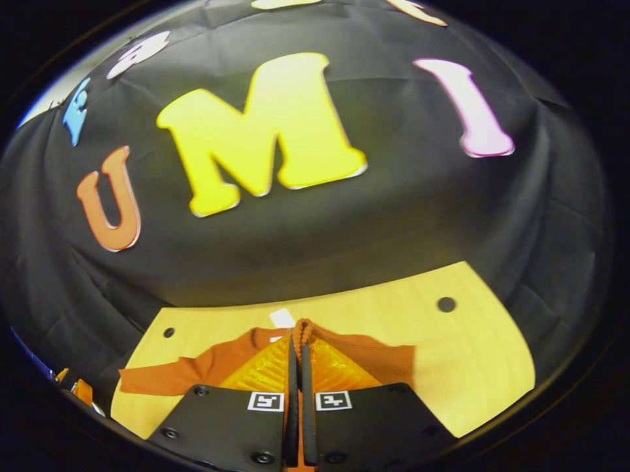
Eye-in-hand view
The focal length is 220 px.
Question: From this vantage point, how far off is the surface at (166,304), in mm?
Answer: Roughly 607 millimeters.

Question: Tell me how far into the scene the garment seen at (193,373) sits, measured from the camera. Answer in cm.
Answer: It's about 36.0 centimeters away.

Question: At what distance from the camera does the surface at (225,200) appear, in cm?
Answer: About 39.5 centimeters from the camera.

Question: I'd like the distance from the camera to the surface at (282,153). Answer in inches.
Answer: The depth is 13.9 inches.

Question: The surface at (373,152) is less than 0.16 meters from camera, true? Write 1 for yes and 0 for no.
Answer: 0

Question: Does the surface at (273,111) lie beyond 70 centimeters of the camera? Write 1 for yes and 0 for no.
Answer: 0

